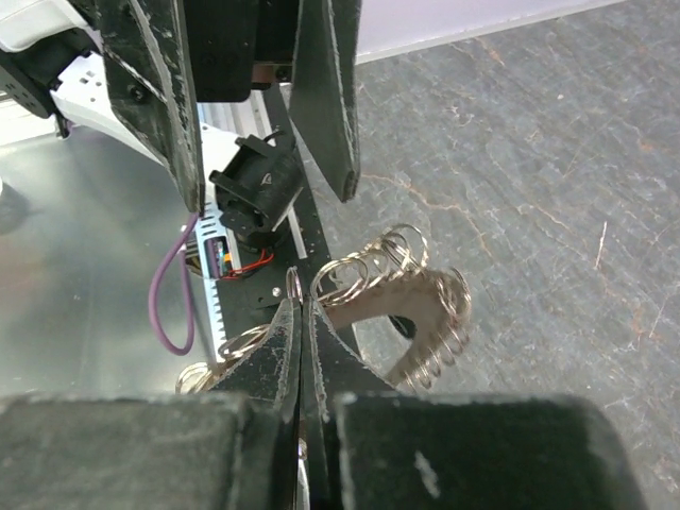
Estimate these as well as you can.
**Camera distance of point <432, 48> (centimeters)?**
Around 70.9 cm

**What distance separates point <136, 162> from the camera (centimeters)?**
Around 62.0 cm

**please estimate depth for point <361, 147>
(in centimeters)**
Around 62.9 cm

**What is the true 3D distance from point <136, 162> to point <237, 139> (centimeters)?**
Around 25.1 cm

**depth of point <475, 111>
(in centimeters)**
Around 65.3 cm

